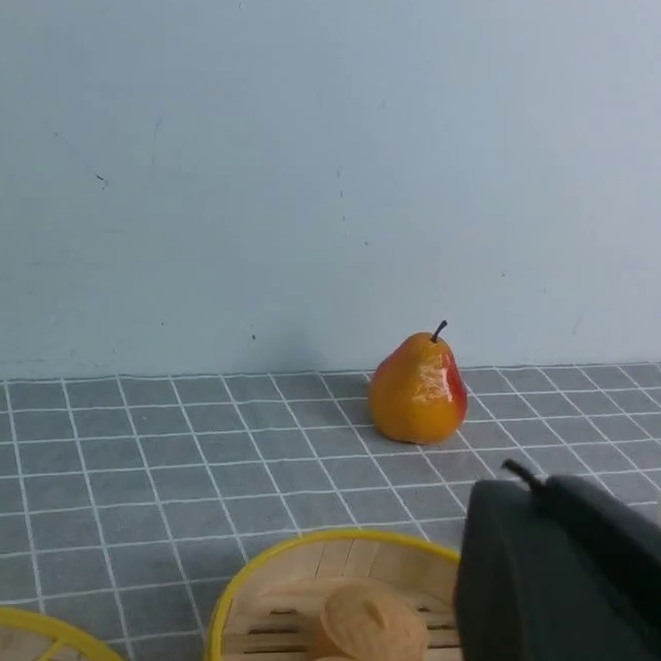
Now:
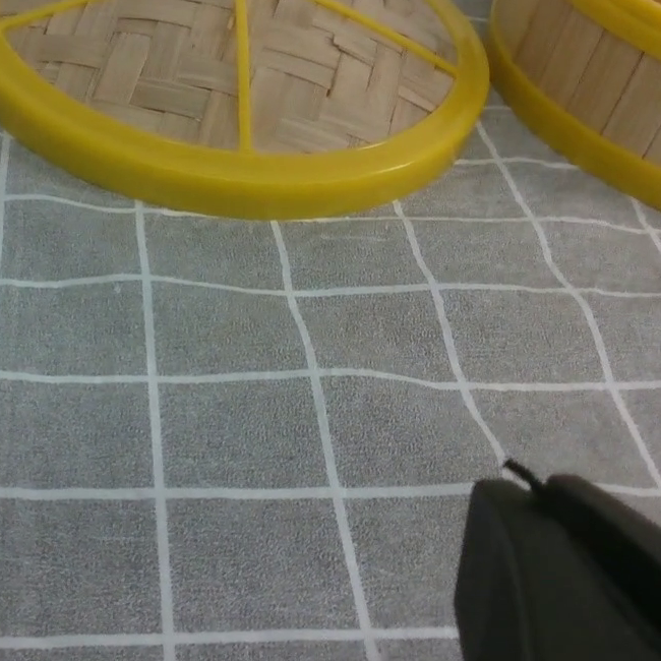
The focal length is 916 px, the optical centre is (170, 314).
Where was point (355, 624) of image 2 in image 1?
out of view
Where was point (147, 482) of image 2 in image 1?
out of view
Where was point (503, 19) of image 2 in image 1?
out of view
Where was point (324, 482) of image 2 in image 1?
out of view
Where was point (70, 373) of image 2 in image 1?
out of view
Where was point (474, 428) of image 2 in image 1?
out of view
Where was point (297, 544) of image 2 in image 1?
out of view
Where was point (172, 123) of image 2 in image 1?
out of view
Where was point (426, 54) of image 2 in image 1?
out of view
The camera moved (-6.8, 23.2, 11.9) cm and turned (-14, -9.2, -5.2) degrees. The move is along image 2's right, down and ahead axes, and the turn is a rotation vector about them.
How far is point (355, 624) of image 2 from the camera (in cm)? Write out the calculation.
Same point in image 1: out of view, so can't triangulate
Depth by eye ≈ 22.3 cm
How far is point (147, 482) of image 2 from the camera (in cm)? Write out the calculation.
Same point in image 1: out of view, so can't triangulate
Depth by eye ≈ 24.4 cm
